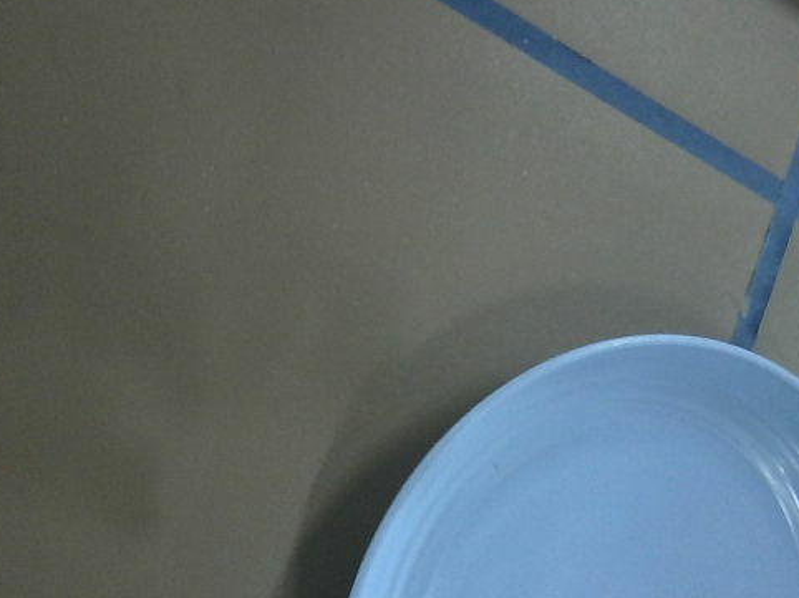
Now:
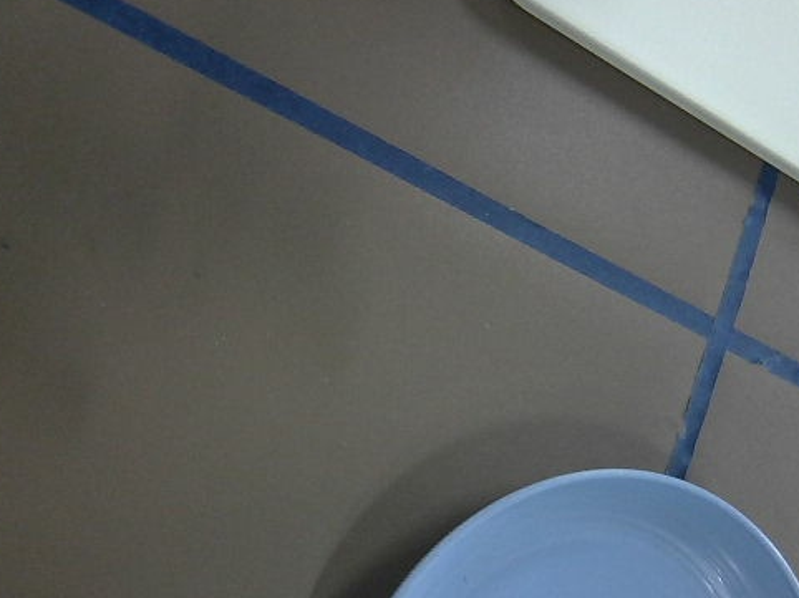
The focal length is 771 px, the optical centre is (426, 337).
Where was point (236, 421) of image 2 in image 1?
[228, 267]
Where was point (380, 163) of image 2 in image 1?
out of view
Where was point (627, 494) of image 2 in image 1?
[687, 369]
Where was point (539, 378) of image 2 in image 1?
[584, 238]
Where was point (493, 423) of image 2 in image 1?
[530, 287]
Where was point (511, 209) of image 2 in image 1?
[553, 37]
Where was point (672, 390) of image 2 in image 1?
[734, 260]
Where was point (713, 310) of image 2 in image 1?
[782, 172]
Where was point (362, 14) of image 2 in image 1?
out of view
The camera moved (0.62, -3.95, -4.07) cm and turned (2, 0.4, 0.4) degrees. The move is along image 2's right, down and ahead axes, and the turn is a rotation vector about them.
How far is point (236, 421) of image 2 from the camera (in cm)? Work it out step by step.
Same point in image 1: (228, 267)
Lens distortion: small
With the camera's turn undone = (228, 267) rotated by (-2, -0.4, -0.4) degrees = (222, 295)
Disparity in y = 295 - 421 = -126 px
Pixels from centre = 295 - 337 = -42 px
Depth = (focal length * move down - pixels from centre * move ahead) / disparity = (771 * (-3.95) - (-42) * (-4.07)) / (-126) = (-3045.45 - 170.94) / (-126) = -3216.39 / (-126) = 25.5 cm
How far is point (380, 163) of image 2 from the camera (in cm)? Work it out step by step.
Same point in image 1: out of view, so can't triangulate
Depth ≈ 27.5 cm
